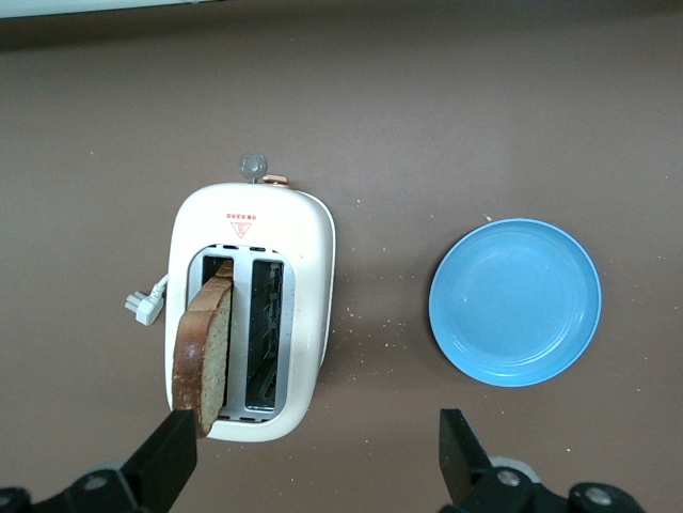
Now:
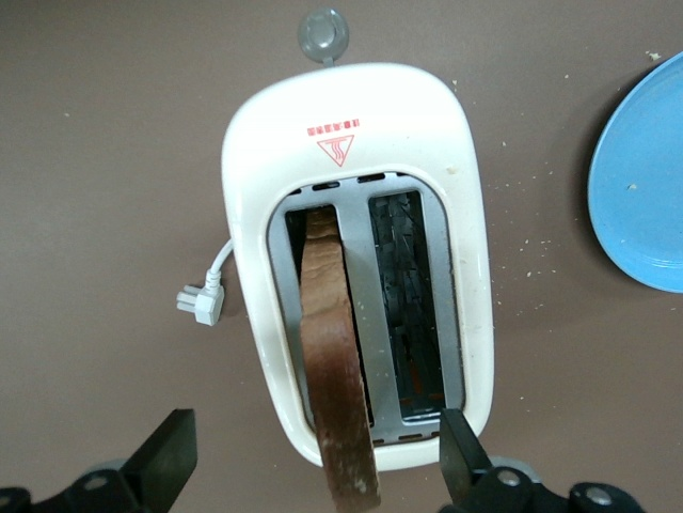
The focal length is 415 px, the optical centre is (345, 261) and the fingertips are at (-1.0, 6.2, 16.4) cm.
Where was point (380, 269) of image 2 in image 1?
[252, 304]
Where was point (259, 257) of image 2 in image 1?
[181, 278]
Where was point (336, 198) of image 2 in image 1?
[235, 255]
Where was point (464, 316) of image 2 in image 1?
[293, 344]
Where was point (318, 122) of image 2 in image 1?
[234, 211]
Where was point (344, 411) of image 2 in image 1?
[190, 362]
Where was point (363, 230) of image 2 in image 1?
[246, 277]
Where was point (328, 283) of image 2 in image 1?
[208, 299]
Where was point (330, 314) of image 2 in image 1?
[200, 313]
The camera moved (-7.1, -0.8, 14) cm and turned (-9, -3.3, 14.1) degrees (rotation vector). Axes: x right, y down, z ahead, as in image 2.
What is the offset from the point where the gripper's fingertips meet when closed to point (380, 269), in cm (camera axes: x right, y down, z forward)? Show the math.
Same point in image 1: (252, 304)
Lens distortion: small
Without the rotation = (252, 304) rotated by (9, 3.3, -14.1) degrees = (282, 257)
Shift in x = 282 - 380 = -98 px
Pixels from centre = 282 - 345 = -63 px
Depth = (focal length × move right - pixels from centre × move ahead) / shift = (415 × (-7.1) - (-63) × 14) / (-98) = (-2946.5 - (-882)) / (-98) = -2064.5 / (-98) = 21.1 cm
Right of the camera = (x - centre x) × depth / focal length = (380 - 345) × 21.1 / 415 = 1.8 cm
Down from the camera = (y - centre y) × depth / focal length = (269 - 261) × 21.1 / 415 = 0.4 cm
Offset = (right, down, depth) - fingertips = (1.8, 0.4, 21.1) - (-1.0, 6.2, 16.4) = (2.8, -5.8, 4.7) cm
Would closing now pinch that exact spot? no
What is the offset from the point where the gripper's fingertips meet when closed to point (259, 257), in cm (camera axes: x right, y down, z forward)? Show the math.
Same point in image 1: (181, 278)
Lens distortion: small
Without the rotation = (181, 278) rotated by (9, 3.3, -14.1) degrees = (209, 249)
Shift in x = 209 - 259 = -50 px
Pixels from centre = 209 - 345 = -136 px
Depth = (focal length × move right - pixels from centre × move ahead) / shift = (415 × (-7.1) - (-136) × 14) / (-50) = (-2946.5 - (-1904)) / (-50) = -1042.5 / (-50) = 20.9 cm
Right of the camera = (x - centre x) × depth / focal length = (259 - 345) × 20.9 / 415 = -4.3 cm
Down from the camera = (y - centre y) × depth / focal length = (257 - 261) × 20.9 / 415 = -0.2 cm
Offset = (right, down, depth) - fingertips = (-4.3, -0.2, 20.9) - (-1.0, 6.2, 16.4) = (-3.3, -6.4, 4.5) cm
Would closing now pinch that exact spot? no
